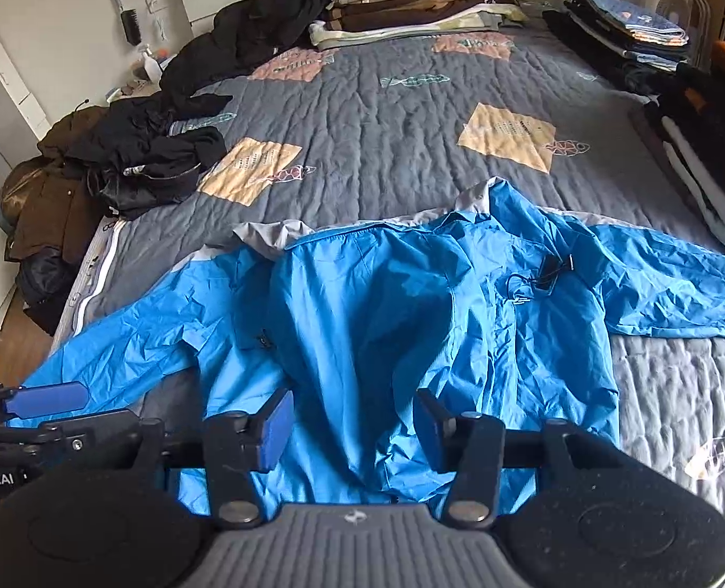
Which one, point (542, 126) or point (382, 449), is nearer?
point (382, 449)

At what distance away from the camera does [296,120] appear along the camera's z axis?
2.765 ft

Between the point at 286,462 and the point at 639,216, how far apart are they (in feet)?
2.190

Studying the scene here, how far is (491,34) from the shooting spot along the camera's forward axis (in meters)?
1.002

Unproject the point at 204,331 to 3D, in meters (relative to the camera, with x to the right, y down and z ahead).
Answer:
(-0.211, 0.049, 0.496)

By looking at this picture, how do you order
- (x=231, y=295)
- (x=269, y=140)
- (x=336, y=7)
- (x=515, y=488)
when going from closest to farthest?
(x=515, y=488), (x=231, y=295), (x=269, y=140), (x=336, y=7)

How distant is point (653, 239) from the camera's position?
47.8 cm

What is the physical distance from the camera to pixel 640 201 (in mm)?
565

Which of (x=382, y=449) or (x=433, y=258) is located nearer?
(x=382, y=449)

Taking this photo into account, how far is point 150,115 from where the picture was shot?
0.944 m

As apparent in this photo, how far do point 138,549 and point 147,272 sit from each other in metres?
0.700

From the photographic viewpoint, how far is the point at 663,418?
0.379m

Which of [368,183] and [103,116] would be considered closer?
[368,183]

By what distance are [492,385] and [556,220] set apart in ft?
0.903

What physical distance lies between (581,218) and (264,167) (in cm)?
59.9

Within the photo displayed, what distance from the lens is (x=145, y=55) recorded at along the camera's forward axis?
4.315 ft

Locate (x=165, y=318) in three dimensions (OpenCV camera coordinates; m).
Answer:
(-0.281, 0.033, 0.512)

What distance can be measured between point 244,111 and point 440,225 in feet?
2.262

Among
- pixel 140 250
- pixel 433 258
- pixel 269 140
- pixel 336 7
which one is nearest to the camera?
pixel 433 258

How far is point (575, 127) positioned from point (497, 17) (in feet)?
2.131

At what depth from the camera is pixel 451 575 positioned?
0.040 metres

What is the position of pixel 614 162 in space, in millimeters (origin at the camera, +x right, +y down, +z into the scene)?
(498, -263, 628)

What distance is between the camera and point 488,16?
101.1 centimetres
